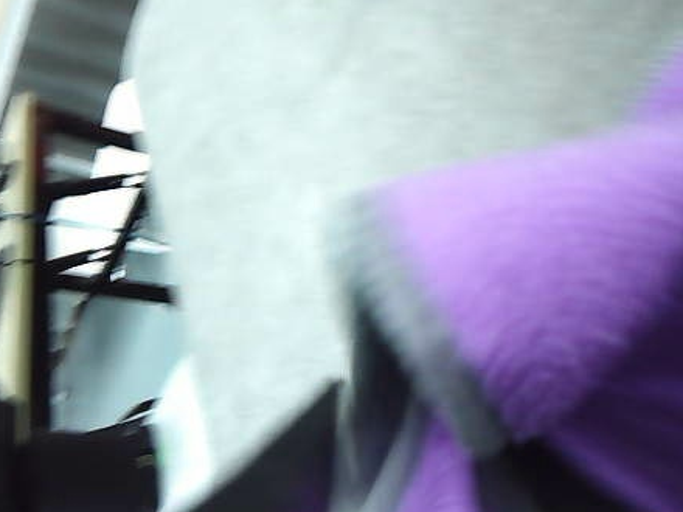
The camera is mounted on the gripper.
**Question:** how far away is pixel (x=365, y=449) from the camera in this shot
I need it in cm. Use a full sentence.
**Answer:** In camera coordinates, pixel (x=365, y=449) has a depth of 11.9 cm.

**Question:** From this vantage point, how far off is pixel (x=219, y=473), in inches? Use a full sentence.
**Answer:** From the viewpoint of this photo, pixel (x=219, y=473) is 12.5 in away.

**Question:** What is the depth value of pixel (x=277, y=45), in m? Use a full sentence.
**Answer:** From the viewpoint of this photo, pixel (x=277, y=45) is 0.358 m away.

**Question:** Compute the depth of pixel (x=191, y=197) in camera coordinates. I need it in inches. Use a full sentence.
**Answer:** Pixel (x=191, y=197) has a depth from the camera of 16.6 in.

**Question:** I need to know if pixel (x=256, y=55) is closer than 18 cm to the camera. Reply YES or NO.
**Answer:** NO.

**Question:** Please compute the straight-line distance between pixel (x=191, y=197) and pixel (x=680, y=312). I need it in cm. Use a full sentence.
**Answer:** The Euclidean distance from pixel (x=191, y=197) to pixel (x=680, y=312) measures 33.9 cm.

